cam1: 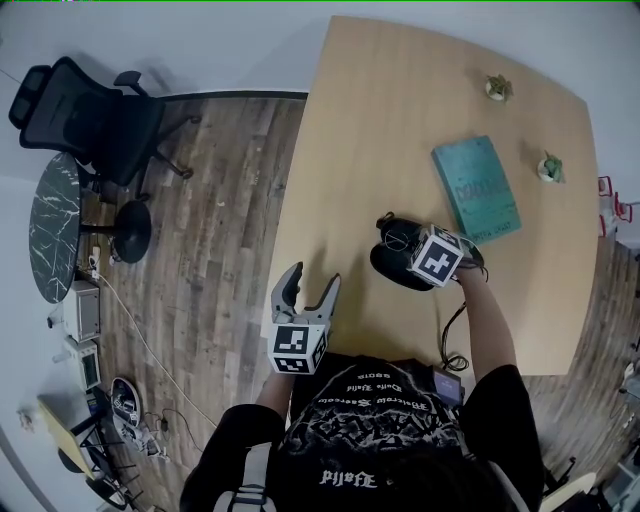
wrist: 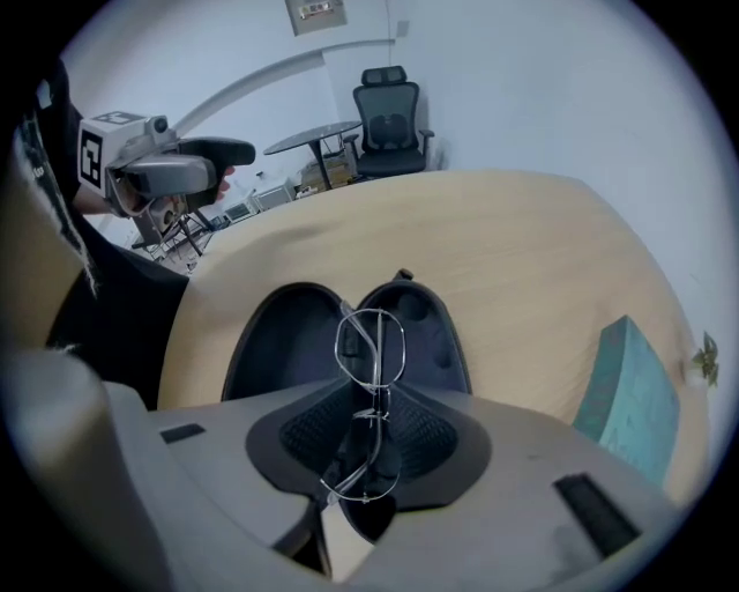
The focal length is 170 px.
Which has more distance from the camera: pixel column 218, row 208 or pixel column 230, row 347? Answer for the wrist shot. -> pixel column 218, row 208
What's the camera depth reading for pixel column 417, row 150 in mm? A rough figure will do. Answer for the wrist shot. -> 1211
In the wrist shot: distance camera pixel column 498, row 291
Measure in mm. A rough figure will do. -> 144
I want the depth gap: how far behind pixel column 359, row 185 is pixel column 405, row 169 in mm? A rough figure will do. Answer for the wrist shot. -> 790
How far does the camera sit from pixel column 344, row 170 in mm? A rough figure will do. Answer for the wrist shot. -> 1625
